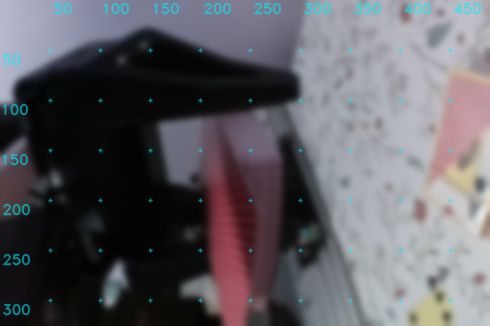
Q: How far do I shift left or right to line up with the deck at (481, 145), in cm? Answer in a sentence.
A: The arm's lateral step to align the jaws with the deck at (481, 145) is 16.3 centimeters to the right.
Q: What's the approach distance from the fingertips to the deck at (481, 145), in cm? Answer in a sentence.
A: The remaining forward travel before the fingers are even with the deck at (481, 145) is 10.5 centimeters.
